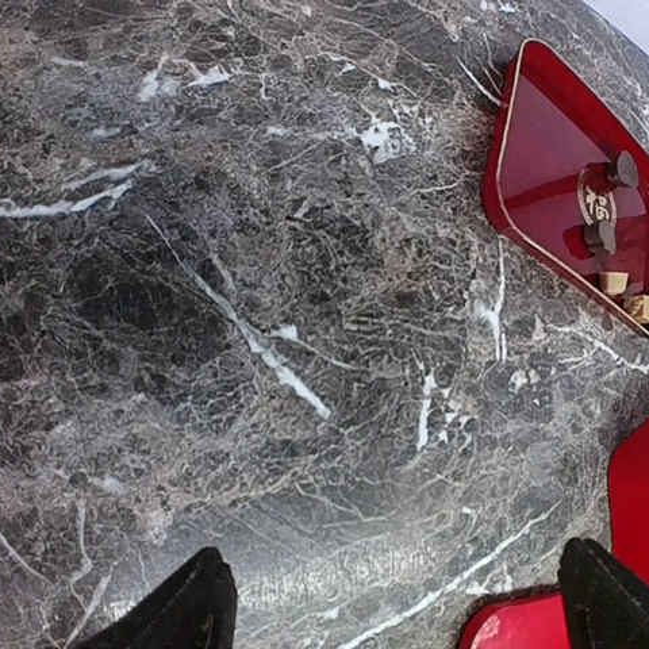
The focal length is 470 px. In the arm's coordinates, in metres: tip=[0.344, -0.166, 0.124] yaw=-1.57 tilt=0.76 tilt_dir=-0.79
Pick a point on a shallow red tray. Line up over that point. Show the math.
Shallow red tray: at (557, 131)
Going straight down, the gripper lands at: (253, 475)
Gap right in the picture ≈ 0.216 m
Gap up in the picture ≈ 0.215 m
Picture right, in the arm's axes = (cos(yaw), sin(yaw)) = (cos(-1.57), sin(-1.57)) = (0.001, -1.000)
Picture up, in the arm's axes = (-sin(yaw), cos(yaw)) = (1.000, 0.001)
Move = gap right × picture right + gap up × picture up = 0.216 × (0.001, -1.000) + 0.215 × (1.000, 0.001) = (0.215, -0.216) m
New position = tip + move = (0.344, -0.166) + (0.215, -0.216) = (0.559, -0.382) m
Length of the move = √(0.215² + (-0.216)²) = 0.305 m
Lined up to begin with (within 0.02 m)? 0.305 ≥ 0.02, so no
